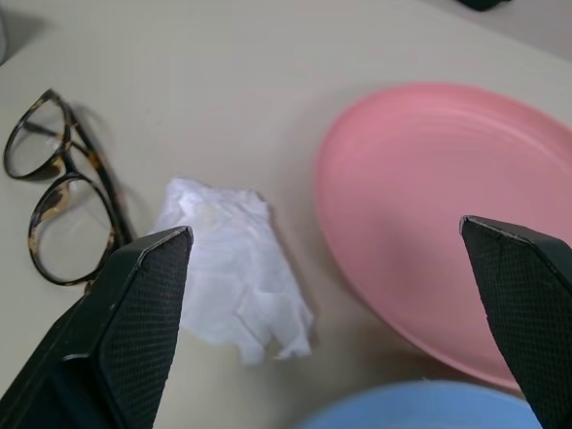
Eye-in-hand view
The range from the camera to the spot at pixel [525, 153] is 0.263 metres.
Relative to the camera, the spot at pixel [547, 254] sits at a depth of 0.071 metres.
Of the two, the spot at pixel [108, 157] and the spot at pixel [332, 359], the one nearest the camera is the spot at pixel [332, 359].
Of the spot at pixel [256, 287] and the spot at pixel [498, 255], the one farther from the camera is the spot at pixel [256, 287].
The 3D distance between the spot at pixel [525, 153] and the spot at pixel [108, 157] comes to 0.273 metres.
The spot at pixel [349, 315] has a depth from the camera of 0.181 metres.
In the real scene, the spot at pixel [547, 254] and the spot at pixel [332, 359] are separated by 0.118 metres, point to point.
